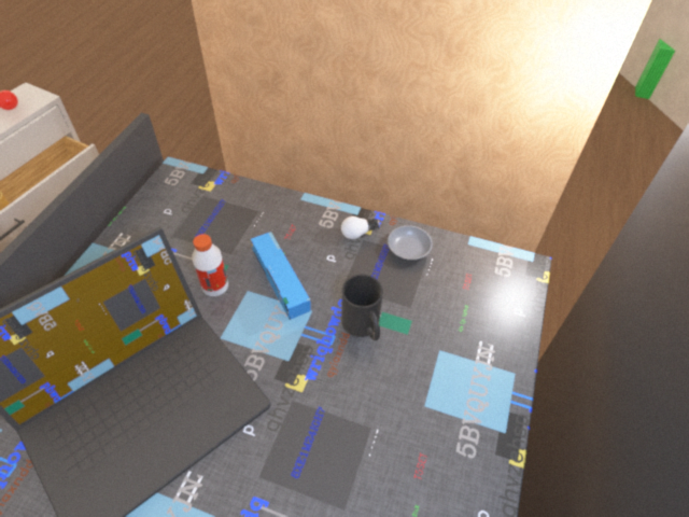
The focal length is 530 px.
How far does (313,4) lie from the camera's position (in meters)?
1.110

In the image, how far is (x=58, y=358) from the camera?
0.817 m

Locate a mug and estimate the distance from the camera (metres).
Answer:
(362, 316), 0.903 metres

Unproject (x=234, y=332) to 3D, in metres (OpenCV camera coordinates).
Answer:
(-0.201, 0.134, 0.958)

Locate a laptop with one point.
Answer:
(118, 380)

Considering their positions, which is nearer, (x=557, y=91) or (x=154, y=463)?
(x=154, y=463)

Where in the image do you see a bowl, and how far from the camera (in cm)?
[410, 242], 109.7 cm

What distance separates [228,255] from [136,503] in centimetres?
47.9

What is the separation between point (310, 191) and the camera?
5.043 ft

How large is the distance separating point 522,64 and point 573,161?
260 mm

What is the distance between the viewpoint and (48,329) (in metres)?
0.787

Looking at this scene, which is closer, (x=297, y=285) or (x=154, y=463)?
(x=154, y=463)

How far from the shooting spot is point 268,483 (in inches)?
31.26

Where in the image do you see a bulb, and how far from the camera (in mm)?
[359,226], 1075 mm

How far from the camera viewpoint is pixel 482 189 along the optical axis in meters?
1.318

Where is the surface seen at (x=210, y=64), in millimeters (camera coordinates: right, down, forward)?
(-335, -486, 1318)

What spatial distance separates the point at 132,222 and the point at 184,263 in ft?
0.561

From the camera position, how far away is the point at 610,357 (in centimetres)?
85.2

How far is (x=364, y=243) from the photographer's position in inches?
43.24

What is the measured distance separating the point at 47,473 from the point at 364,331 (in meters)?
0.537

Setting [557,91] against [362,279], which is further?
[557,91]
